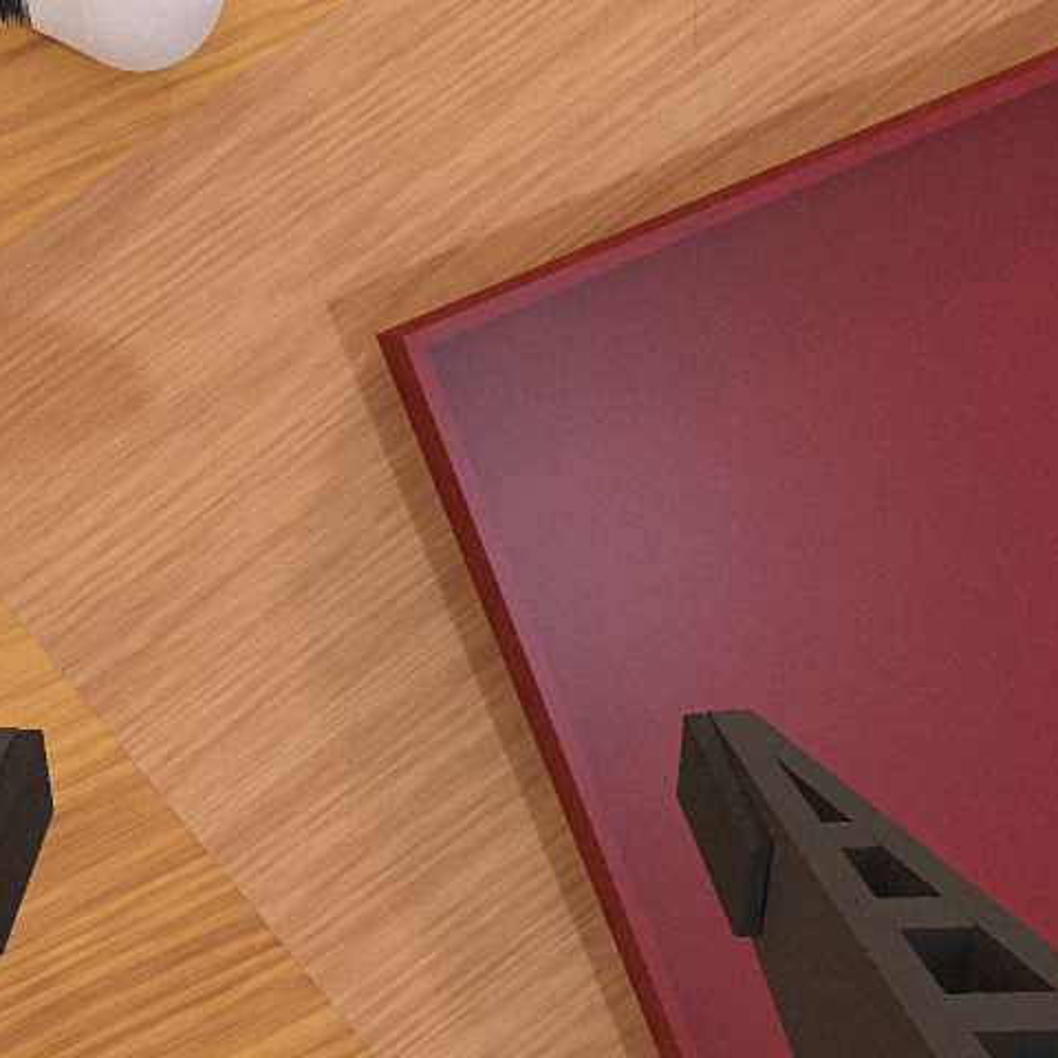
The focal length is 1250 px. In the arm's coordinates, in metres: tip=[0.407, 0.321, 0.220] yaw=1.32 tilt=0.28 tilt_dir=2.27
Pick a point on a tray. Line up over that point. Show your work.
Tray: pixel (926, 516)
Where the gripper would land: (252, 539)
Offset right in the picture ≈ 0.141 m
Offset up in the picture ≈ -0.003 m
Picture right, in the arm's axes = (cos(yaw), sin(yaw)) = (cos(1.32), sin(1.32)) = (0.248, 0.969)
Picture up, in the arm's axes = (-sin(yaw), cos(yaw)) = (-0.969, 0.248)
Move = offset right × picture right + offset up × picture up = 0.141 × (0.248, 0.969) + (-0.003) × (-0.969, 0.248) = (0.038, 0.136) m
Goal = tip + move = (0.407, 0.321) + (0.038, 0.136) = (0.445, 0.457) m
Length of the move = √(0.038² + 0.136²) = 0.141 m
Lined up to begin with (within 0.02 m)? 0.141 ≥ 0.02, so no
